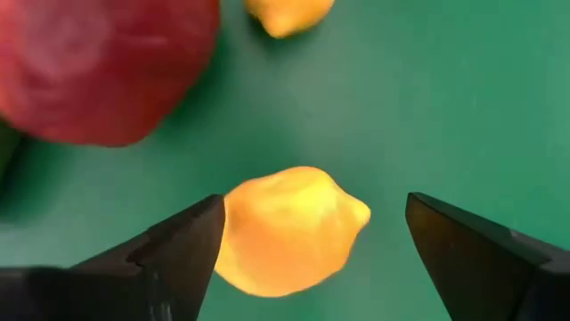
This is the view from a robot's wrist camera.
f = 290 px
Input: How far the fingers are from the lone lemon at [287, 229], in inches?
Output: 0.7 inches.
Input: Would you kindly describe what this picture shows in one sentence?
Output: A yellow-orange, lemon-like object sits between two dark gripper fingers on a green surface, with a shiny red object and part of another yellow object nearby.
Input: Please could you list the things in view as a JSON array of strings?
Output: ["yellow-orange lemon-like object", "partly visible yellow object", "shiny red rounded object", "dark green object at the left edge", "two dark gripper fingers", "green surface"]
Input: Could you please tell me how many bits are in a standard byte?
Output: Eight bits
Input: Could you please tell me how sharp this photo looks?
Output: Rather soft and blurry
